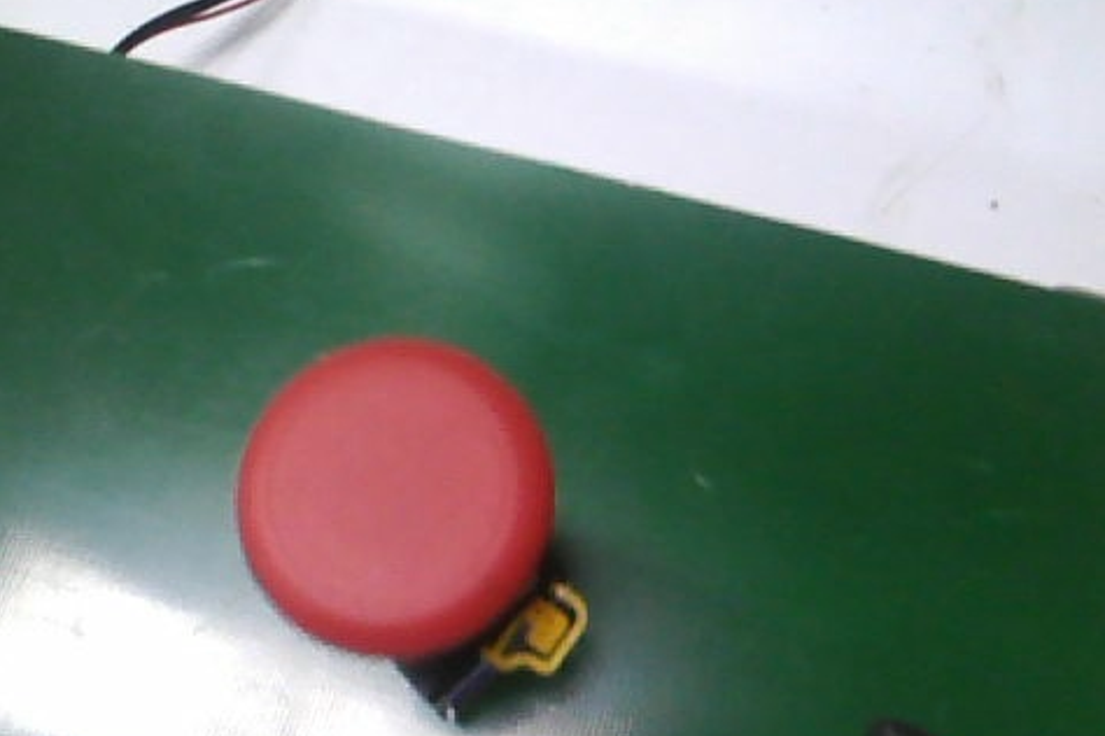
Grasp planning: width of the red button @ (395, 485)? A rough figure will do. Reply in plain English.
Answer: The width across the red button @ (395, 485) works out to 38 millimetres.
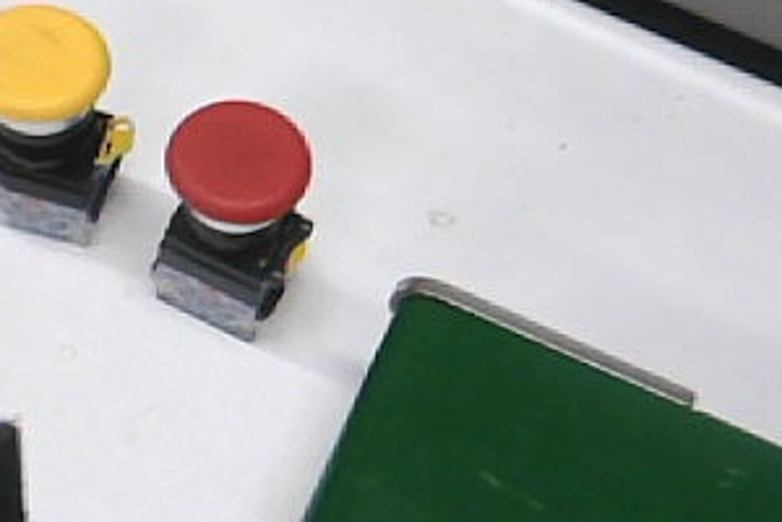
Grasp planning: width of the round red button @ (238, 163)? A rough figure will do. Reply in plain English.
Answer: The width across the round red button @ (238, 163) works out to 37 millimetres.
